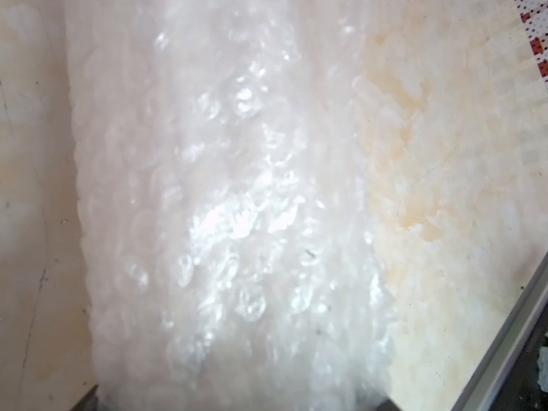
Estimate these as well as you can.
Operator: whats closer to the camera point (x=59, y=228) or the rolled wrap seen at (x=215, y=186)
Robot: In the depth comparison of point (x=59, y=228) and the rolled wrap seen at (x=215, y=186), the closer one is the rolled wrap seen at (x=215, y=186).
